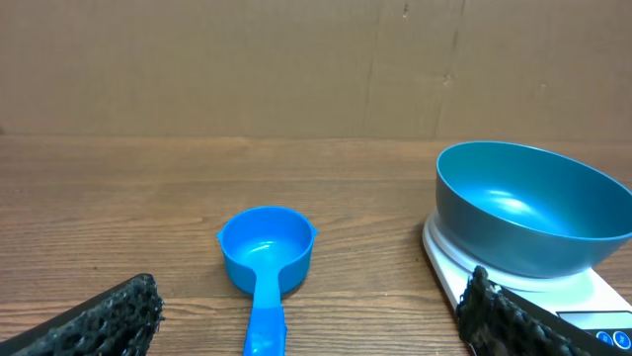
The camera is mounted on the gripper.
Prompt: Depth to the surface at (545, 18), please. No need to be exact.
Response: 55 centimetres

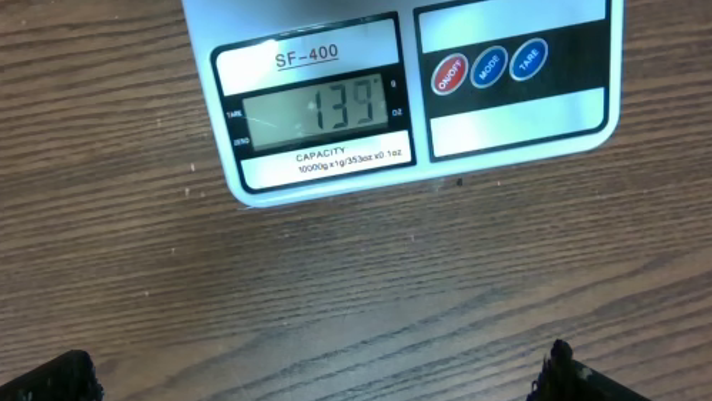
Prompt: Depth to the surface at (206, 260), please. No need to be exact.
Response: 20 centimetres

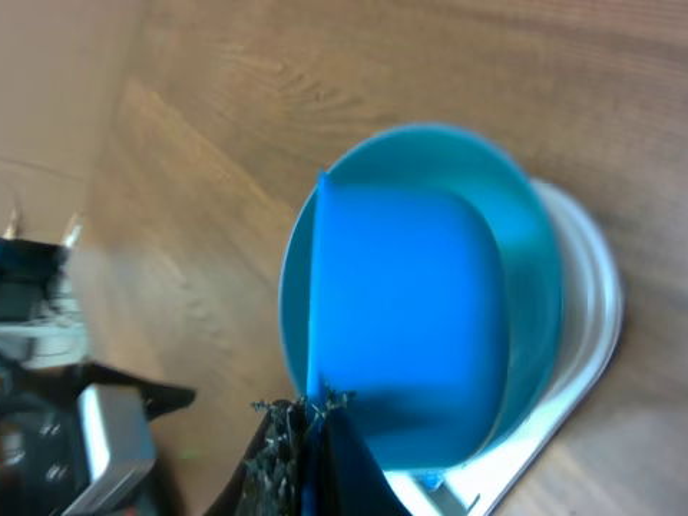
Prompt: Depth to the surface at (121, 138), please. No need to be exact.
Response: 80 centimetres

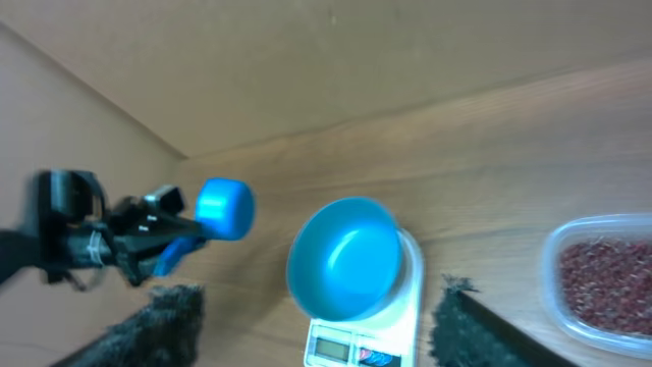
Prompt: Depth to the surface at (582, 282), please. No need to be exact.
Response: 33 centimetres

